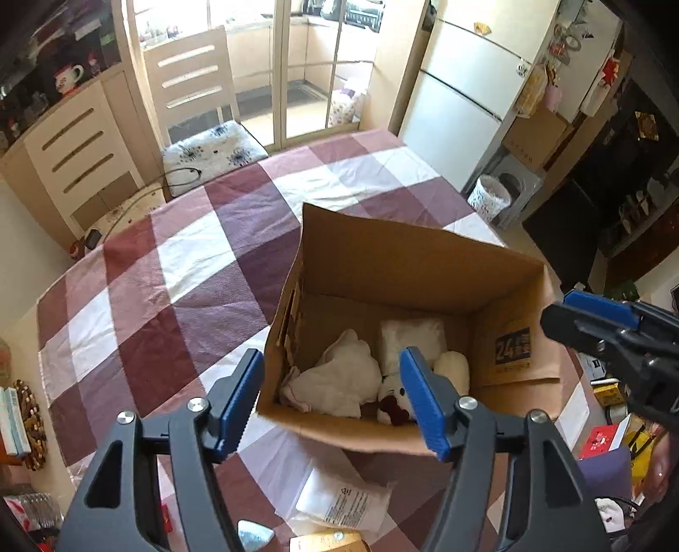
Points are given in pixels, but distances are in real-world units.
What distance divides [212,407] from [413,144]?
1.762 metres

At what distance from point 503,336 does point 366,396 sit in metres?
0.158

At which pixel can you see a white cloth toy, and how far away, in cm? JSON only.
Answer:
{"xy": [340, 378], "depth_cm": 23.3}

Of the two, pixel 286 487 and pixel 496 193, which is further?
pixel 496 193

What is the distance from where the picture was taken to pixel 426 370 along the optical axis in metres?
0.094

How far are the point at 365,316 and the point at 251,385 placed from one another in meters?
0.227

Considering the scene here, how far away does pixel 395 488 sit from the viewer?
0.759 ft

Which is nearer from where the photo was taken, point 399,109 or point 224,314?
point 224,314

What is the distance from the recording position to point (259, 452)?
236mm

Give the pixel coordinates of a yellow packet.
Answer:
(327,542)

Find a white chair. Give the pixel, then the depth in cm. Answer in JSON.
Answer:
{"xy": [200, 106], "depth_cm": 81.6}

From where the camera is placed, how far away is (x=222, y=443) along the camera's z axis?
0.063 meters

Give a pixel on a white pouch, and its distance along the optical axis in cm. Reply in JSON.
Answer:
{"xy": [412, 338], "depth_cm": 27.3}

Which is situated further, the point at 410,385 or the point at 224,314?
the point at 224,314

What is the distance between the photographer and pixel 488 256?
7.62 inches

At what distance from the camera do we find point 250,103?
5.158 ft

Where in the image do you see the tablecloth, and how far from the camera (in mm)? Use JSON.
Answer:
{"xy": [191, 263], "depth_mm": 321}

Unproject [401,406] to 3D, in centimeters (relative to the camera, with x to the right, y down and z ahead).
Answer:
(6.7, 11.9, 23.2)

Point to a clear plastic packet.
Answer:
(344,501)

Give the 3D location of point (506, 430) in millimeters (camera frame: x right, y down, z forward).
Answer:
(57, 48, 61)

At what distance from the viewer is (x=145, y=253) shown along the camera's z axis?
12.51 inches

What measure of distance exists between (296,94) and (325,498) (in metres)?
2.423

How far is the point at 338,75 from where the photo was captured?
1596mm
